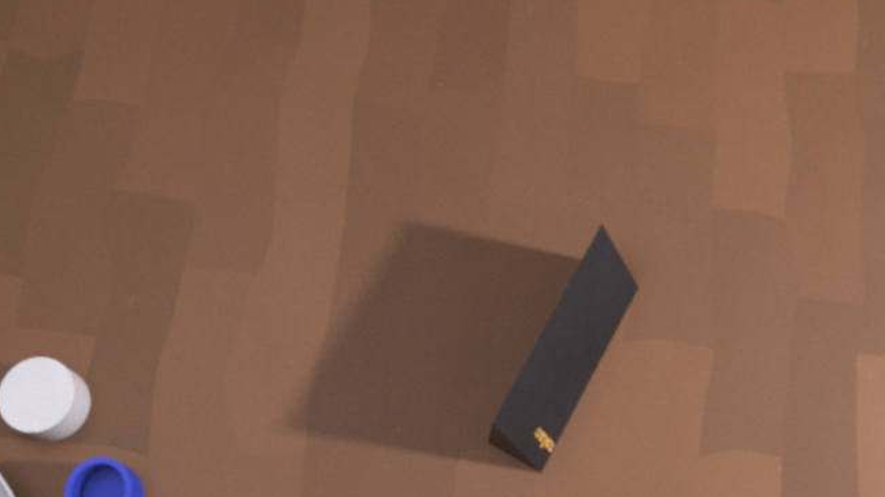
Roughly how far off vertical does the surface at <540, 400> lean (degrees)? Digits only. 26
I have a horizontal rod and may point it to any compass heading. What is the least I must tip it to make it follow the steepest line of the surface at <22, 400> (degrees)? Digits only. 0
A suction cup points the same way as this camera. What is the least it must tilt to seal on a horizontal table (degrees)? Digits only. 17
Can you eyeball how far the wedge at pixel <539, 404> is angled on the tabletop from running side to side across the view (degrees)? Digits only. 60
